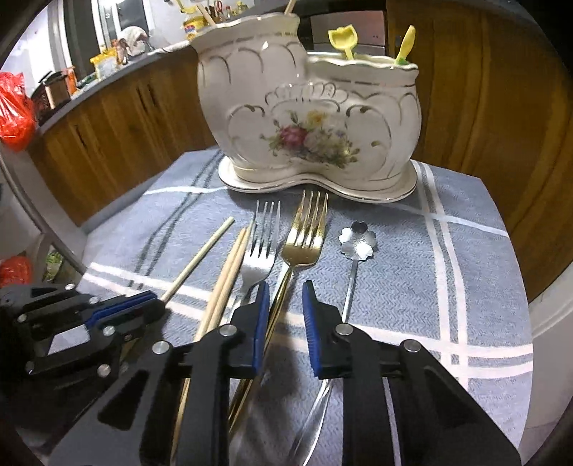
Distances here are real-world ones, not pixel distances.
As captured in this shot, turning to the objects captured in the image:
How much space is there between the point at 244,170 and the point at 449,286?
0.619 feet

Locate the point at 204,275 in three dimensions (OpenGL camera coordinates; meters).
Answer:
(-0.060, -0.030, -0.156)

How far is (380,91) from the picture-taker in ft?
0.330

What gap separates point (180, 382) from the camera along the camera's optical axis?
61 millimetres

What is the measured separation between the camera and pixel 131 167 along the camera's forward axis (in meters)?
1.016

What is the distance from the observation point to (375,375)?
53 mm

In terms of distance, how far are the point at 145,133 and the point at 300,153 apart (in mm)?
1220

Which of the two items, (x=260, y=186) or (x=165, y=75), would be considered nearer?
(x=260, y=186)

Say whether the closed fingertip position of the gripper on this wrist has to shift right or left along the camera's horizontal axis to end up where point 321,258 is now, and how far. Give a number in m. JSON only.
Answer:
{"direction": "right", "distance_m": 0.026}

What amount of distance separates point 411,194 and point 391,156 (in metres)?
0.076

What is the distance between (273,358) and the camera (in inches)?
4.45

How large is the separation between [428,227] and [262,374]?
6.57 inches

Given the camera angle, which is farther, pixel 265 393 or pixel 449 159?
pixel 449 159

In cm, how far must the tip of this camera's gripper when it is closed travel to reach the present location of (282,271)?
2.5

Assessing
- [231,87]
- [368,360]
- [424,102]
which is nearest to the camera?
[368,360]

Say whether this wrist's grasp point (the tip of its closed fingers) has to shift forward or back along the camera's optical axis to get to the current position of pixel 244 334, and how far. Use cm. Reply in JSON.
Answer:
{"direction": "back", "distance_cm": 5.1}

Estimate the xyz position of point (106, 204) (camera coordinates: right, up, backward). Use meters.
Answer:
(-1.107, 0.193, -1.035)

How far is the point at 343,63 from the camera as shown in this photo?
95 mm

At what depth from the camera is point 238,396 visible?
98 mm

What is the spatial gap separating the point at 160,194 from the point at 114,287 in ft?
0.418

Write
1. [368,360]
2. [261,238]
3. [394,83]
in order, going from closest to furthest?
[368,360]
[394,83]
[261,238]

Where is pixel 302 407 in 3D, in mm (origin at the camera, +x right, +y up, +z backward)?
(10, -92, -92)

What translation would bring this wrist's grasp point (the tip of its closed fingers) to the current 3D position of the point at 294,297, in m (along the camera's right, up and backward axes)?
(0.005, -0.003, -0.009)

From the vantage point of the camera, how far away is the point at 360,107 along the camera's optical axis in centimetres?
10.8

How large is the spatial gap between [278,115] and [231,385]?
170mm

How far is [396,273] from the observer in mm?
137

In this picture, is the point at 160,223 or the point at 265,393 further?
the point at 160,223
